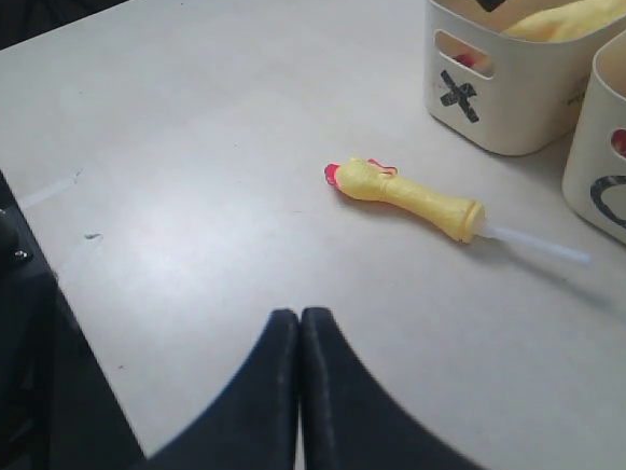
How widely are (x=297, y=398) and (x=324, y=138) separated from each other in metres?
0.540

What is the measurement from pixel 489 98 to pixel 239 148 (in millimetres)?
281

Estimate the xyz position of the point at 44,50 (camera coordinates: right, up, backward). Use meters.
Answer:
(-0.423, 0.291, -0.820)

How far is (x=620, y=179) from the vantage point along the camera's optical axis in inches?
17.44

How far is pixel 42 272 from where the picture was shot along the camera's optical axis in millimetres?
530

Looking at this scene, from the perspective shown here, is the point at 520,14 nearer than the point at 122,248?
No

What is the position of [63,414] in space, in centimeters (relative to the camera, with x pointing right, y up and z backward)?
(-24.4, -17.5, -52.8)

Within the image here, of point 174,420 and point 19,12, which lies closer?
point 174,420

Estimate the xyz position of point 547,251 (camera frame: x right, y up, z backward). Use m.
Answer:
(0.204, -0.014, -0.471)

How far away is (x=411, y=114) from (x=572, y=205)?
21.1cm

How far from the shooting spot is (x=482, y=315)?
1.491 feet

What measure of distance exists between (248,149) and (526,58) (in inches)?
12.18

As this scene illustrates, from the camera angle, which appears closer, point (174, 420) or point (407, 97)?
point (174, 420)

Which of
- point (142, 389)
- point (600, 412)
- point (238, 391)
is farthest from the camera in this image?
point (142, 389)

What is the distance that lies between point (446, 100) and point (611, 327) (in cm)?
27.7

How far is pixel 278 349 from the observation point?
3.79 inches

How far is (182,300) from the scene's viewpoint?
0.491 m

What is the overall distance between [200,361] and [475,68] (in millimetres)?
389

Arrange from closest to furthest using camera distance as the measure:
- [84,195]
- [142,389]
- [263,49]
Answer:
[142,389], [84,195], [263,49]

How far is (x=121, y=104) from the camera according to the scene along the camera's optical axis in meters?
0.704

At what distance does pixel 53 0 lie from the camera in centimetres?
164.6

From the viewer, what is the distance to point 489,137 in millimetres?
558

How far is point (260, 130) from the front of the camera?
2.098 feet
